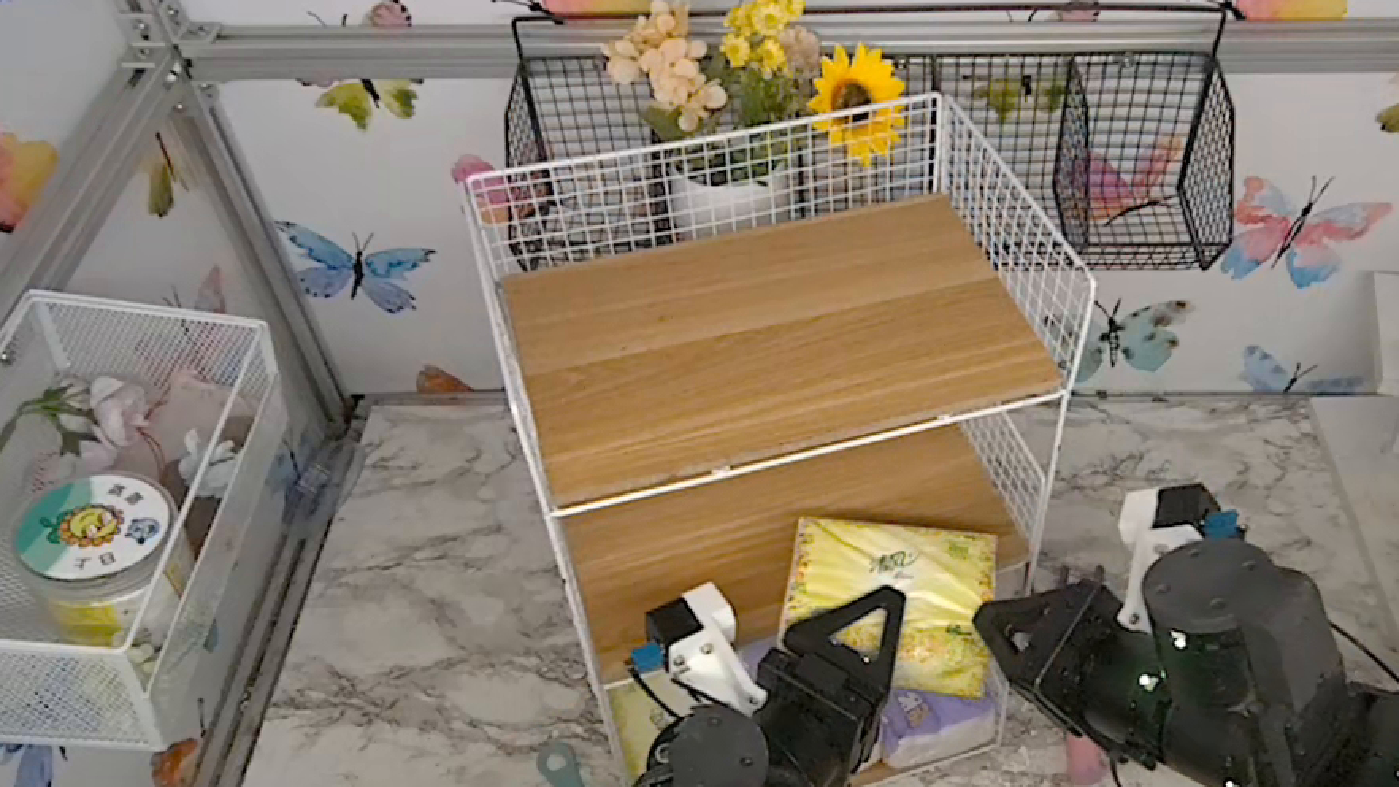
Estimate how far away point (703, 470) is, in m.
0.64
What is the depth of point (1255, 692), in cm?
51.1
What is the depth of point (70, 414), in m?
0.77
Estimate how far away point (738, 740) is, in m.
0.56
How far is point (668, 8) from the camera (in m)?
0.85
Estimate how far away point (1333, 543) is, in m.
1.12
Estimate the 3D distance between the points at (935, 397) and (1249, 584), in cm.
22.1
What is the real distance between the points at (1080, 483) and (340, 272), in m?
0.74
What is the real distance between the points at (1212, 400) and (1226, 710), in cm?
78.6
